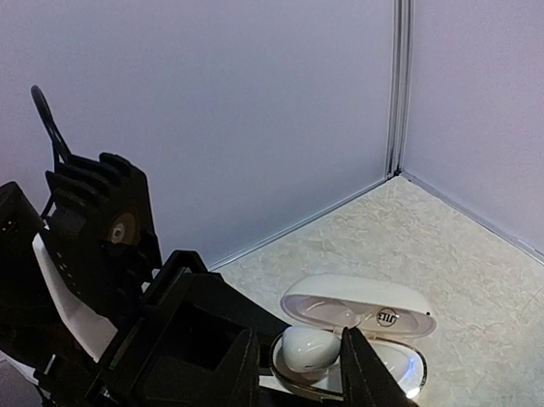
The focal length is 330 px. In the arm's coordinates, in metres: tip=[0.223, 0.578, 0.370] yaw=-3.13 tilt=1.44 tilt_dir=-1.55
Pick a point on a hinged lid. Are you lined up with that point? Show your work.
Hinged lid: at (385, 309)
Spot straight below the gripper: (299, 343)
Error right in the image ≈ 0.027 m
Error up in the image ≈ 0.006 m
Image right, in the arm's axes = (cos(yaw), sin(yaw)) = (cos(-3.13), sin(-3.13)) = (-1.000, -0.012)
Image up, in the arm's axes = (-sin(yaw), cos(yaw)) = (0.012, -1.000)
Move = error right × image right + error up × image up = 0.027 × (-1.000, -0.012) + 0.006 × (0.012, -1.000) = (-0.027, -0.006) m
Target = tip + move = (0.223, 0.578) + (-0.027, -0.006) = (0.196, 0.572) m
Length of the move = √((-0.027)² + (-0.006)²) = 0.028 m
Lined up (within 0.02 m)? 0.028 ≥ 0.02, so no
